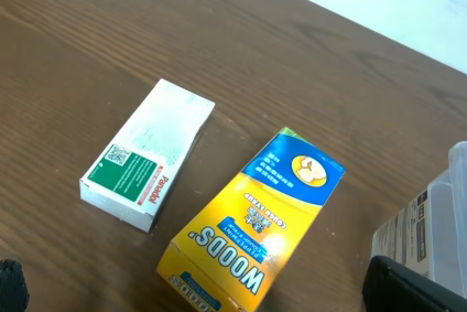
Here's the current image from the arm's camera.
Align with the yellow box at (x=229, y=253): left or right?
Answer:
Right.
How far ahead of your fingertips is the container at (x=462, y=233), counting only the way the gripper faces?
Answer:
7.2 cm.
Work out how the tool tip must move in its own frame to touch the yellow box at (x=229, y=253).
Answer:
Right: 2.4 cm, down: 6.5 cm, forward: 8.2 cm.
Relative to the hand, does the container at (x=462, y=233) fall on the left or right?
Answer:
Right.
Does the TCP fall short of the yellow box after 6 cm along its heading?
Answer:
Yes.
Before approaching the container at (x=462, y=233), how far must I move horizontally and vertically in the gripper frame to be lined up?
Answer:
Right: 13.9 cm, down: 4.4 cm.
